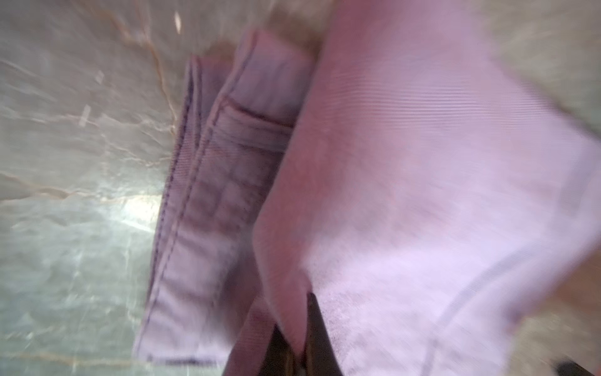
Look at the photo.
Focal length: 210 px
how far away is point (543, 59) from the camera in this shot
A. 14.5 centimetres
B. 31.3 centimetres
A. 14.5 centimetres

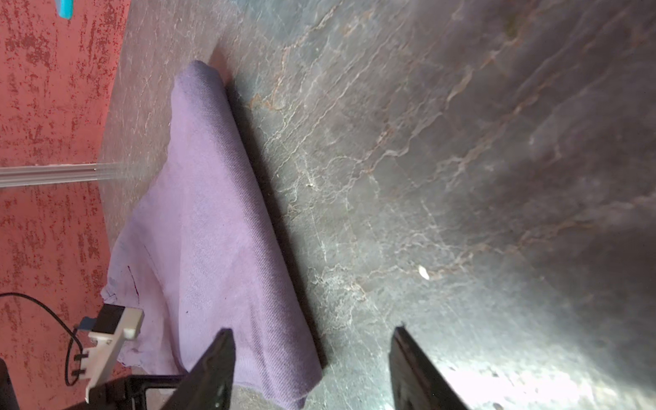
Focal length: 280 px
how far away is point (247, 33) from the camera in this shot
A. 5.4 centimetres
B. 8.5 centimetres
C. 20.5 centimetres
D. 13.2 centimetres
C. 20.5 centimetres

